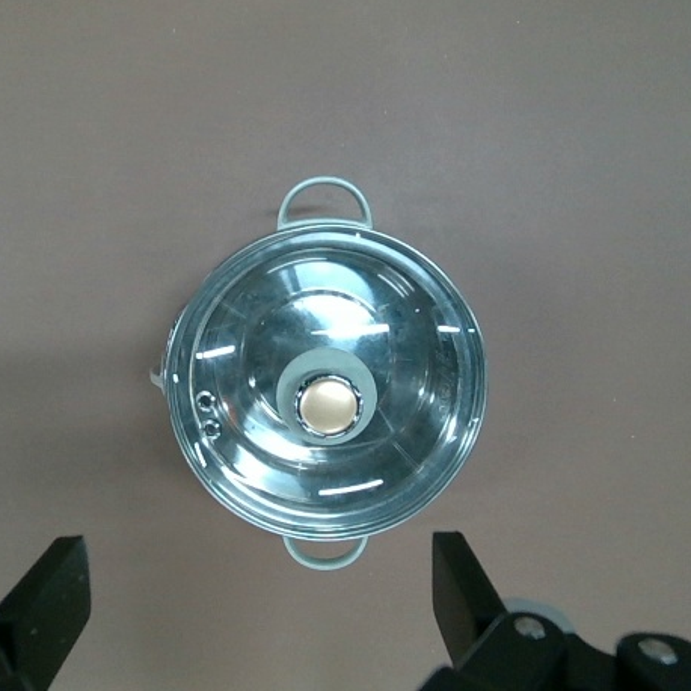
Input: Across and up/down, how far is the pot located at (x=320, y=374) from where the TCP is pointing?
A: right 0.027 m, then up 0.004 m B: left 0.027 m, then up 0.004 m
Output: A
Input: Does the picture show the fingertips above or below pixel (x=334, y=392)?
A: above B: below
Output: B
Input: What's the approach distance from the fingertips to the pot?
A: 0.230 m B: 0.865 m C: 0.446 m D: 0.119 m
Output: A
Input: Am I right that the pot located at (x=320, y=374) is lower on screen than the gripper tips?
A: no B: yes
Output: A
